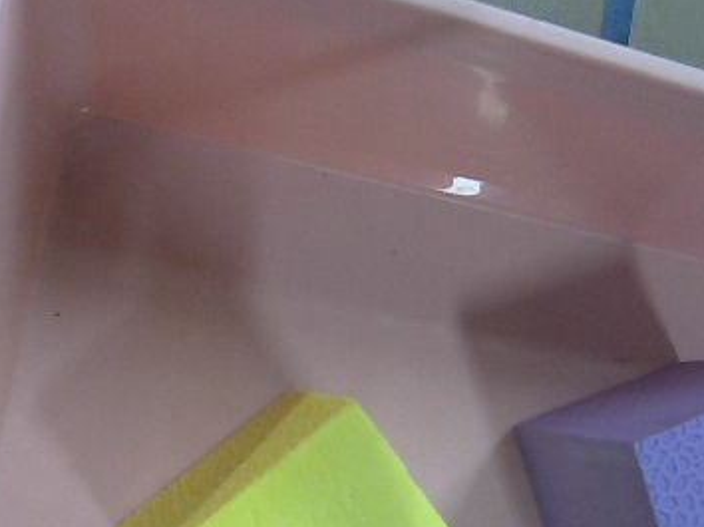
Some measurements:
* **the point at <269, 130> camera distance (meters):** 0.240
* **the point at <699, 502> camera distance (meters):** 0.218
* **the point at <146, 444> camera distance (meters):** 0.242
